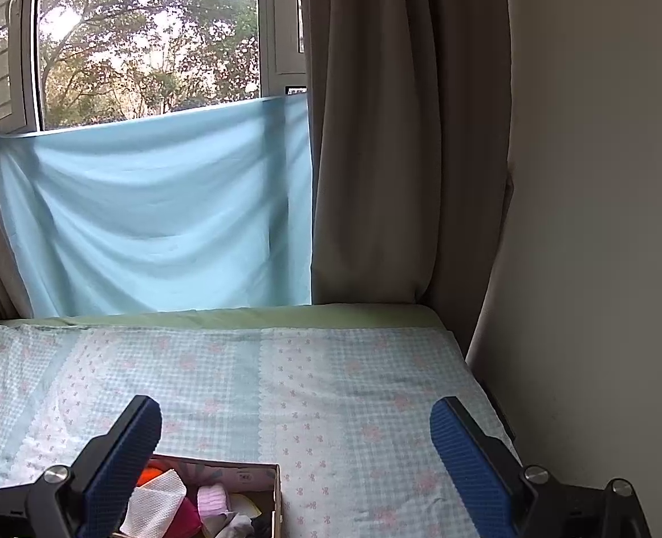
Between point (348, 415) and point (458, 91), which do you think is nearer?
point (348, 415)

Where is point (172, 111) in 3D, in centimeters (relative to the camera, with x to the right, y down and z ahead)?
(-51.3, -54.5, 100.9)

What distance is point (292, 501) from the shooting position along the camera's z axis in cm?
52.3

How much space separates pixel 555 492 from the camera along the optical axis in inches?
2.49

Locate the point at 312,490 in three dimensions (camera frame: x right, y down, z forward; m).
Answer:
(-0.024, 0.401, 0.546)

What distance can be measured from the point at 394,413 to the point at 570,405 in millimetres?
428

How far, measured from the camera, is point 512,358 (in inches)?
34.77

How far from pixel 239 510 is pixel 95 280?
3.579 ft

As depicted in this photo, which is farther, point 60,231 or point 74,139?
point 60,231

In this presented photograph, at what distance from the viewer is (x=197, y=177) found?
1061 millimetres

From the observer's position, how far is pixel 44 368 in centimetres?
73.5

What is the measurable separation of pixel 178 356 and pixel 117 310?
600mm

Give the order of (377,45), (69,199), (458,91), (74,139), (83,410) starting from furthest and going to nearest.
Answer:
1. (69,199)
2. (74,139)
3. (458,91)
4. (377,45)
5. (83,410)

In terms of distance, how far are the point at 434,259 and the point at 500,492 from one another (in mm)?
1011

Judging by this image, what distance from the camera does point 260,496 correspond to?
0.52m

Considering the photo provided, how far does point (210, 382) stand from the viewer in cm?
77.0

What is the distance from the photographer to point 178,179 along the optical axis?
1.05 m

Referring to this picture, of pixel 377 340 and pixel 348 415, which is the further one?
pixel 377 340

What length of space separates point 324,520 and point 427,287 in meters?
0.77

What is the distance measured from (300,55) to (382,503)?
1.20m

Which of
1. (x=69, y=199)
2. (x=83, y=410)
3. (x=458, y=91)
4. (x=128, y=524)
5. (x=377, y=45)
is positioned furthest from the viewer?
(x=69, y=199)

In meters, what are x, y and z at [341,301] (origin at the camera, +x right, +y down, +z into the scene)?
(0.035, 0.103, 1.112)

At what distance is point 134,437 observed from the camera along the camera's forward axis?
8.4 centimetres
